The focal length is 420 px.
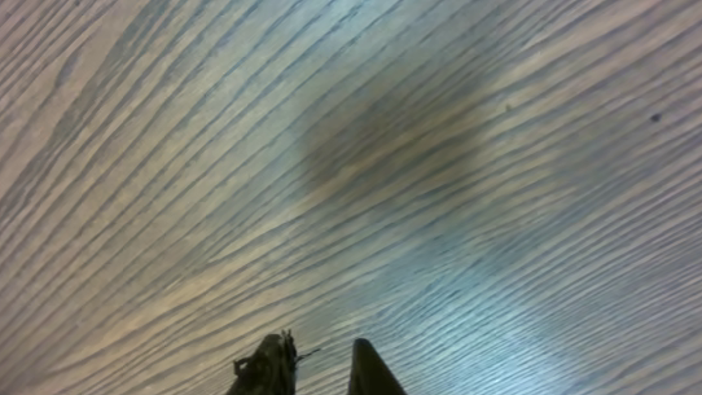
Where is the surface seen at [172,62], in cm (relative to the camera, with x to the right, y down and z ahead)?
(-8.3, -6.3, 19.1)

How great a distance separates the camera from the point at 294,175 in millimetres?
203

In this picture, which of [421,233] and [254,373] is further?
[421,233]

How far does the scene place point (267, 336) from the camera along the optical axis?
0.23 m

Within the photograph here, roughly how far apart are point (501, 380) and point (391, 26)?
18.9 cm

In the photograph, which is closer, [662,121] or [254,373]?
[254,373]

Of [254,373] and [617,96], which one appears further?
[617,96]

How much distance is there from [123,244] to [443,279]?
0.17 meters

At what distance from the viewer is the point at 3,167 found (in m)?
0.21

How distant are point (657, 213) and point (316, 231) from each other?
0.519ft

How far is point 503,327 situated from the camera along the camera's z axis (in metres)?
0.22

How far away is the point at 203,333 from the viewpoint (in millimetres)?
231

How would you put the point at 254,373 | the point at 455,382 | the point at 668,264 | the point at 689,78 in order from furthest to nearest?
the point at 455,382 > the point at 668,264 > the point at 689,78 > the point at 254,373

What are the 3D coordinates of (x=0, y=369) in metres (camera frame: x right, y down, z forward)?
(-0.220, 0.108, 0.247)

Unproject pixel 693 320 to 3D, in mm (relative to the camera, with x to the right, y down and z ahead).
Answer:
(167, 60, 213)

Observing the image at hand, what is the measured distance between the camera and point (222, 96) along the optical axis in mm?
194

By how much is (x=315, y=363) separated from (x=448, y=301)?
82 mm

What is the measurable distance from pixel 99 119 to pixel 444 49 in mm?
167

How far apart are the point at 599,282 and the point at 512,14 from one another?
133 mm

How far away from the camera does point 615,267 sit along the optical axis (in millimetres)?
208

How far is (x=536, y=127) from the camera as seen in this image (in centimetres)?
19.1

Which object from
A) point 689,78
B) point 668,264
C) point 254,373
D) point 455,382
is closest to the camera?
point 254,373

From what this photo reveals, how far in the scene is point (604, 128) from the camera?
190 millimetres
